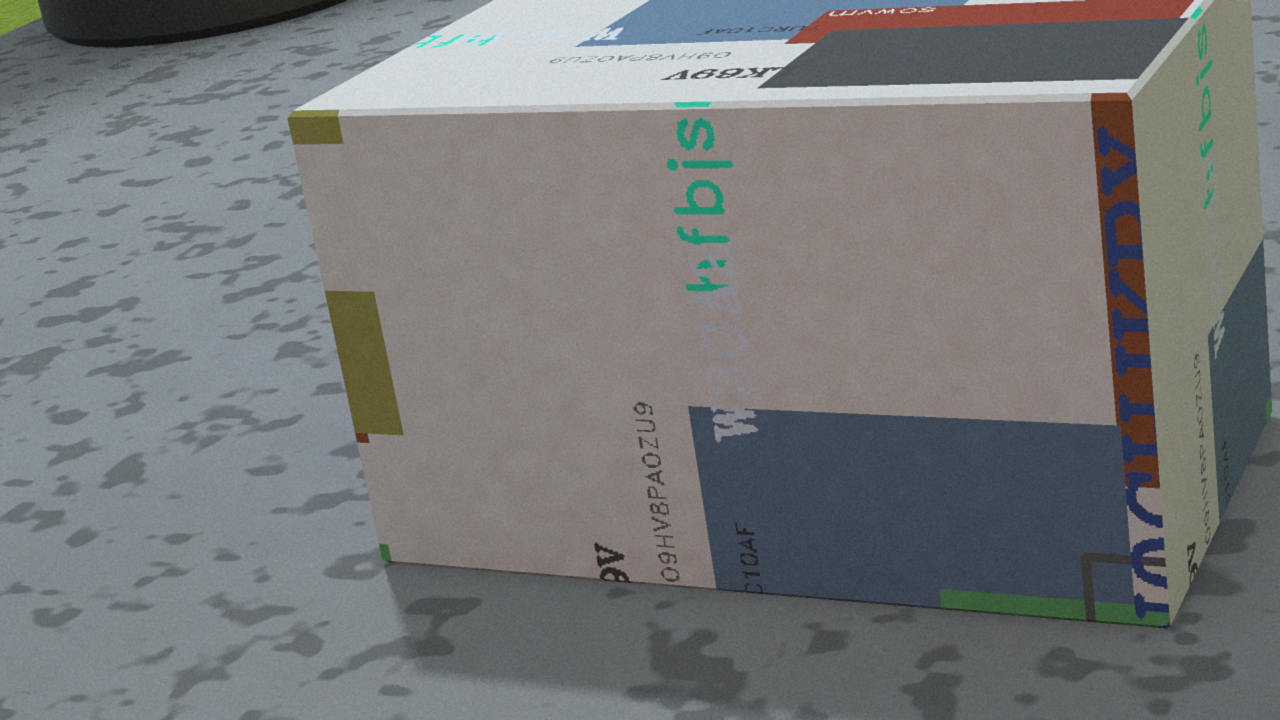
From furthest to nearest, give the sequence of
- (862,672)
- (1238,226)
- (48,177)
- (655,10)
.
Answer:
(48,177)
(655,10)
(1238,226)
(862,672)

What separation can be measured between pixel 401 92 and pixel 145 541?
3.91 inches

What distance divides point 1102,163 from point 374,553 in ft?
0.468

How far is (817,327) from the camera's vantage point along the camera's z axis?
1.018 feet

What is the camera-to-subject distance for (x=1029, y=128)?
0.937 ft

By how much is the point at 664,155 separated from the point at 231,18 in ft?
1.574

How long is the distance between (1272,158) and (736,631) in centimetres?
21.5

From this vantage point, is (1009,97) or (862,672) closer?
(1009,97)

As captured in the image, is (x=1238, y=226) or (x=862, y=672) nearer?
(x=862, y=672)

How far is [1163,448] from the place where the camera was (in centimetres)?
29.9

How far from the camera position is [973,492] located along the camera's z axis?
1.018 feet

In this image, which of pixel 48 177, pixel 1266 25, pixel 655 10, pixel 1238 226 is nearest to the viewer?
pixel 1238 226

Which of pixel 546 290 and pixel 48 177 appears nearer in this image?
pixel 546 290

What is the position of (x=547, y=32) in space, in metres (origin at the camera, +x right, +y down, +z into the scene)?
(-0.015, -0.052, 0.357)

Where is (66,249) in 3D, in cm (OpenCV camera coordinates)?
(-14.1, -2.7, 55.5)

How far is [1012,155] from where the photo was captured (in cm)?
28.8

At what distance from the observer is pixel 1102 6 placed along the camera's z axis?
0.320m

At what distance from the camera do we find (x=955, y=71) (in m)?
0.300

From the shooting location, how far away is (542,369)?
1.094 feet

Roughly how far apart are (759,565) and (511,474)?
4.1 centimetres

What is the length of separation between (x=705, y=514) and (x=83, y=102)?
0.427 metres

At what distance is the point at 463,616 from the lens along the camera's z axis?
0.341 metres

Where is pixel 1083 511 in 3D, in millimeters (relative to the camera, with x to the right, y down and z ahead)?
(60, 20, 304)
